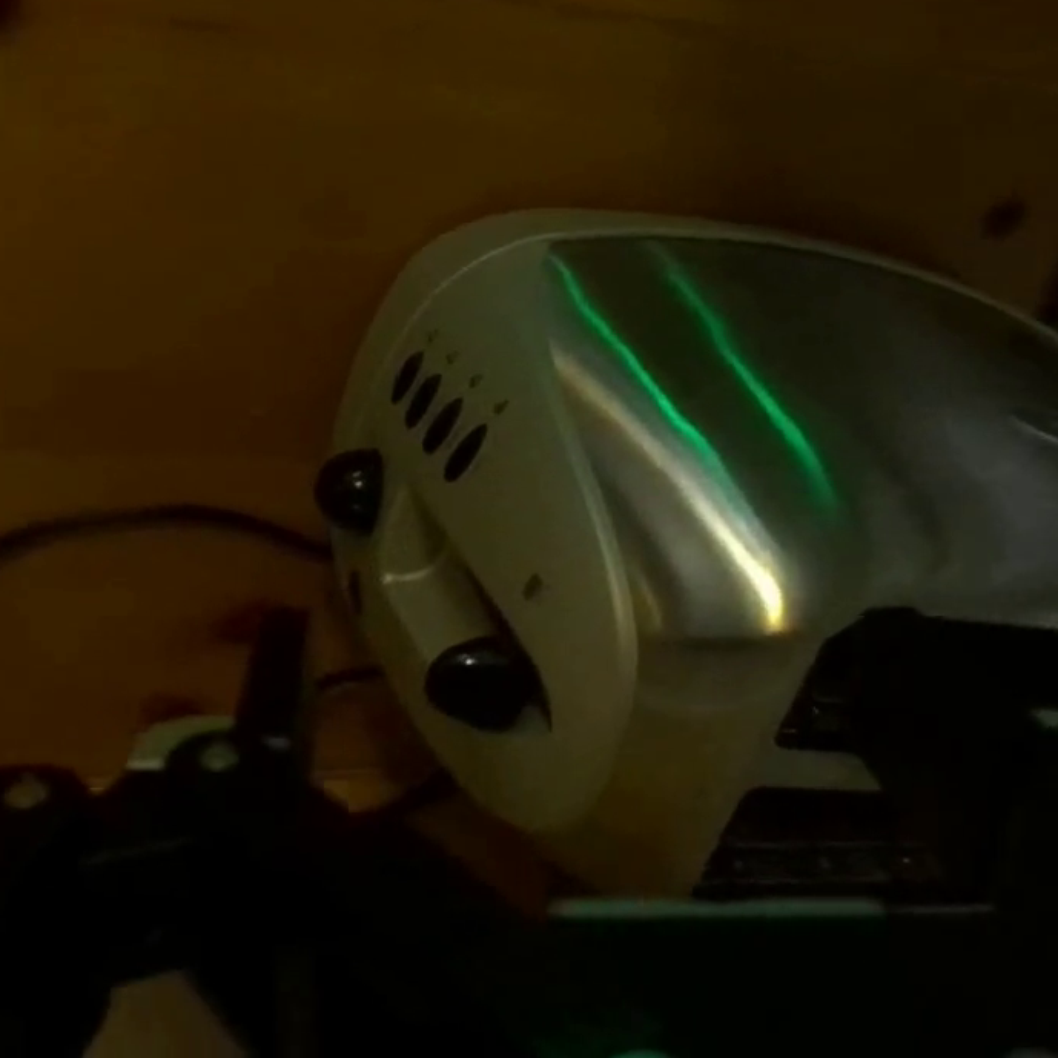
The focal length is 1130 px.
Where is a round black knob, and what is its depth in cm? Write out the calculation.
Pixel: (349, 476)
Edge pixels: (349, 452), (349, 530)
Apparent size = 530 - 452 = 78 px
Real size ~ 2.3 cm
Distance from the camera = focal length * real size / apparent size = 1130 * 2.3 / 78 = 33.3 cm
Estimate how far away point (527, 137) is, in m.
0.354
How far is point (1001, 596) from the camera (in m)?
0.248
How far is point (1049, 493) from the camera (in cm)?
26.6
